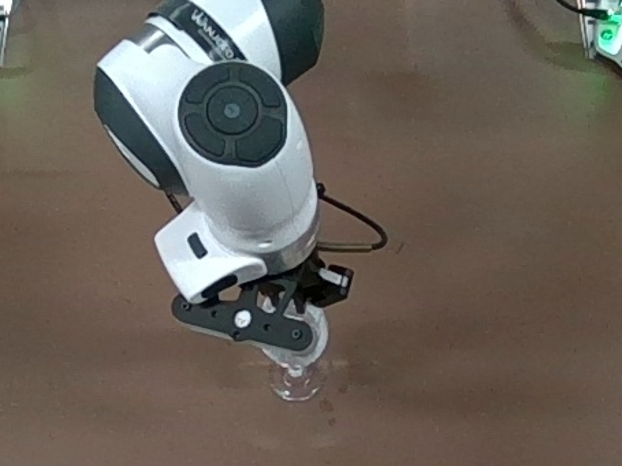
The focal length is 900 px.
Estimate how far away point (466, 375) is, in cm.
113.0
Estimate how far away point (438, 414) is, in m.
1.114
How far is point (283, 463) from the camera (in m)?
1.098
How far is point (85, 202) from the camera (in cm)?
123.2
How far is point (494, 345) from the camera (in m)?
1.146
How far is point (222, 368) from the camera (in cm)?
114.2
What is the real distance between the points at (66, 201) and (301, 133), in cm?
73.1
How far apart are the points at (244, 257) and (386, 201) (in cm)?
58.8
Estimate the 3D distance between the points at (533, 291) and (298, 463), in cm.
38.1
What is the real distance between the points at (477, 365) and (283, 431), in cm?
26.0
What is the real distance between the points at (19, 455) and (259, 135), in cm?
68.9
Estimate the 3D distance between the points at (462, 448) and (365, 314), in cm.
21.2
